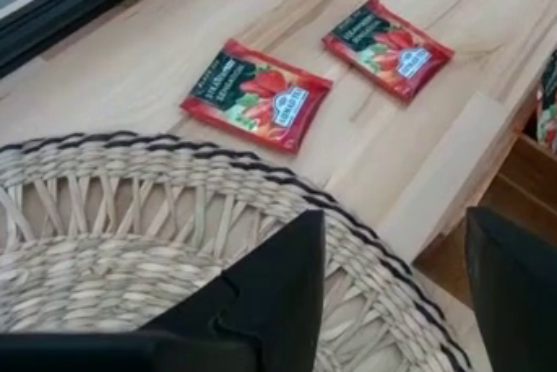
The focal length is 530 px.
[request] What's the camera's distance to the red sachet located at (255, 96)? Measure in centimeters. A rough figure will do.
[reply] Looks like 33 centimeters.
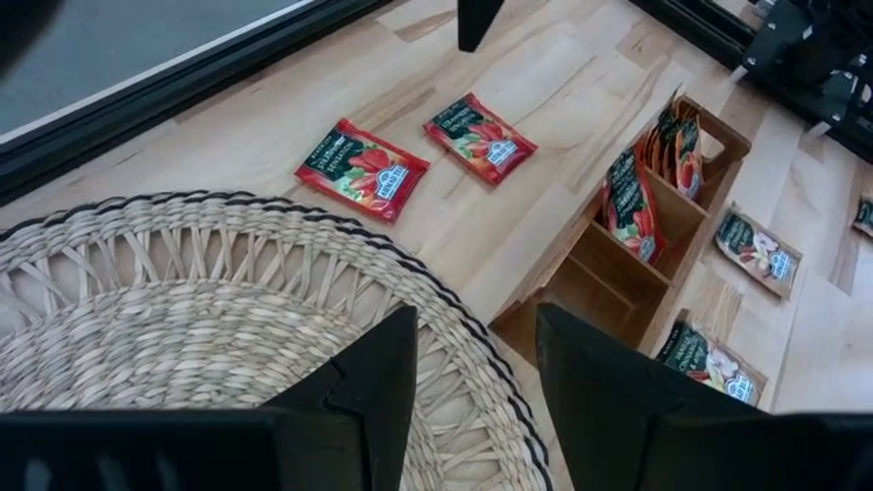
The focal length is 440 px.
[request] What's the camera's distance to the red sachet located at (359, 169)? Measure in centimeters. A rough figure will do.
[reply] Looks like 31 centimeters.
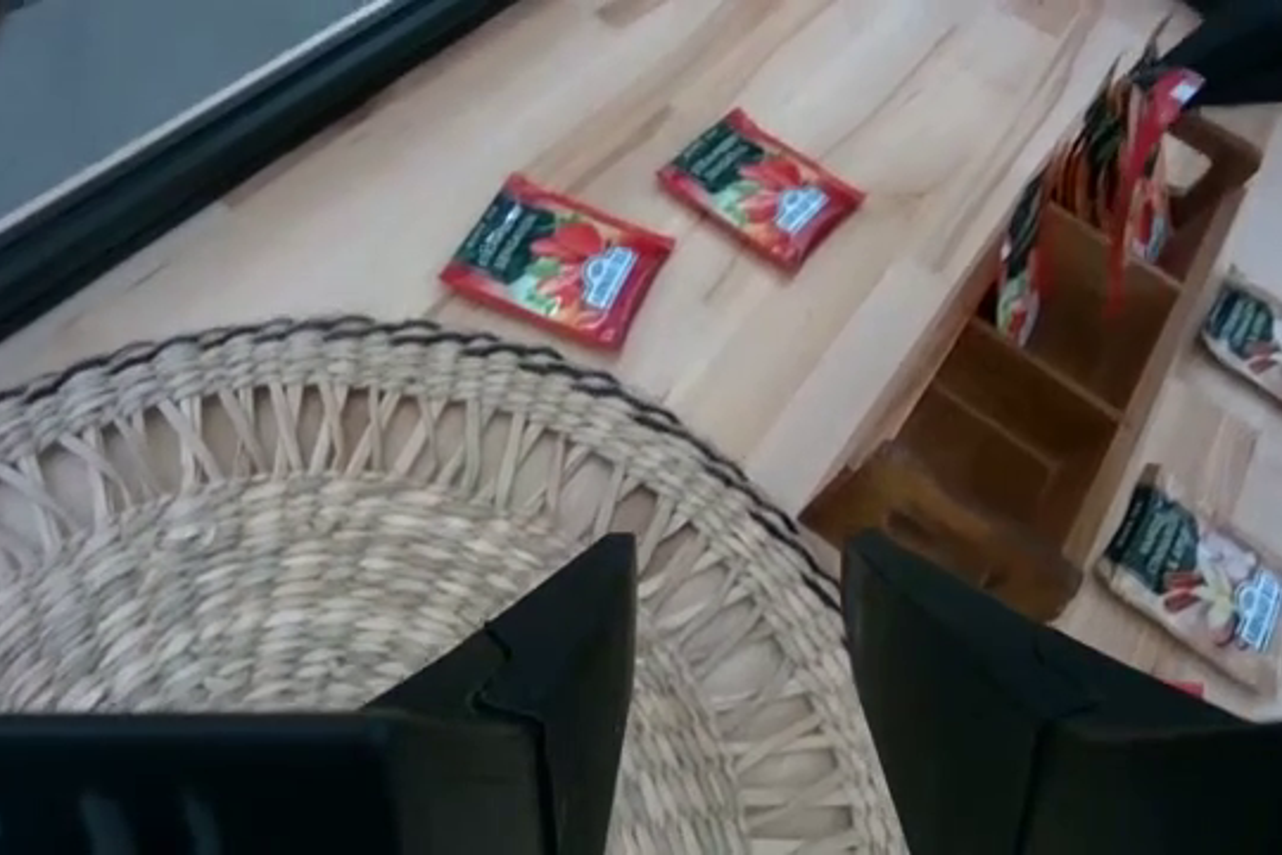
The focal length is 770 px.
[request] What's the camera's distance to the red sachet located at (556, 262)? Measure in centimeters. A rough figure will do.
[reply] Looks like 30 centimeters.
